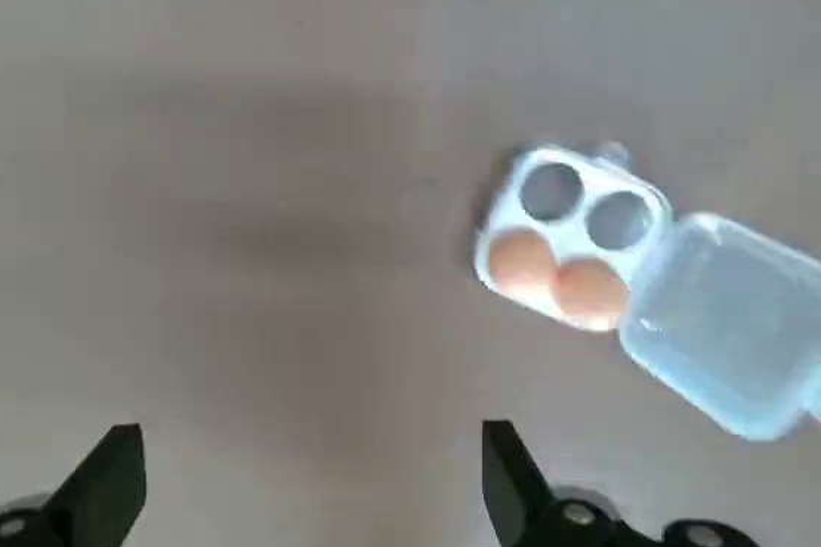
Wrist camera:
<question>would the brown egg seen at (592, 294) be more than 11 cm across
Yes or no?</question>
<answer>No.</answer>
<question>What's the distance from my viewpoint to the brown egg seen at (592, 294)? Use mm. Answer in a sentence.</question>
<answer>The brown egg seen at (592, 294) is at a depth of 363 mm.</answer>
